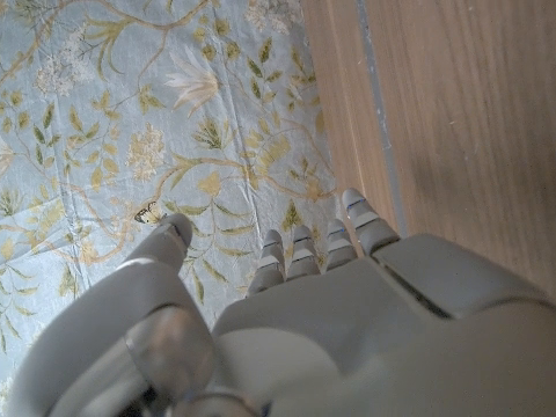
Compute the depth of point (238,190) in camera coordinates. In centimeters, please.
About 47.6 centimeters from the camera.
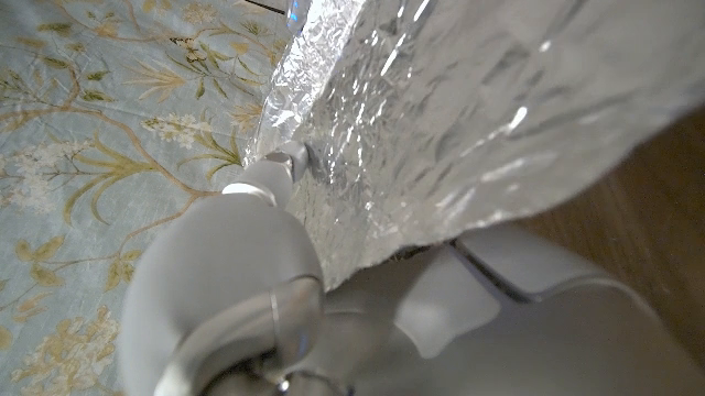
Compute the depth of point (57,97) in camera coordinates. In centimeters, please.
About 39.4 centimeters from the camera.
